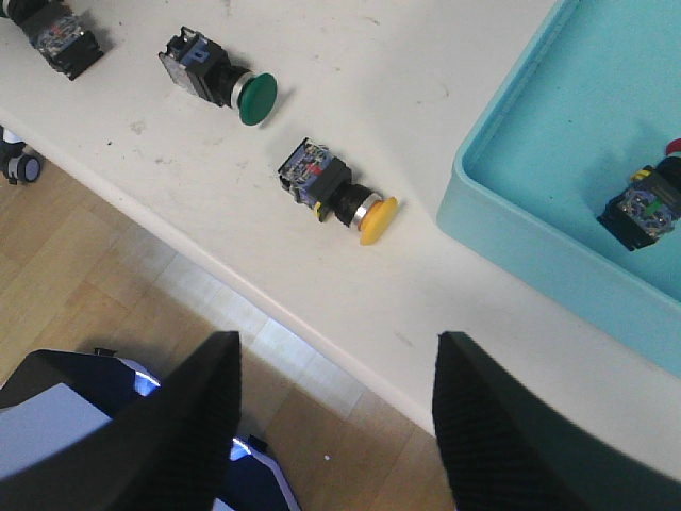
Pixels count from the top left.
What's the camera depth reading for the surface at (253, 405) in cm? About 105.6 cm.
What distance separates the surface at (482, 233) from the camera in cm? It's roughly 32.5 cm from the lens.
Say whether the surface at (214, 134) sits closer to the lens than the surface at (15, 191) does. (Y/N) Y
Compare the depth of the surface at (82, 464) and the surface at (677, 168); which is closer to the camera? I'd say the surface at (82, 464).
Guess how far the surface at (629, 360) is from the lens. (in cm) 34.9 cm.
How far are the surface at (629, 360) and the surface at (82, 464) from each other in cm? About 36.5 cm apart.
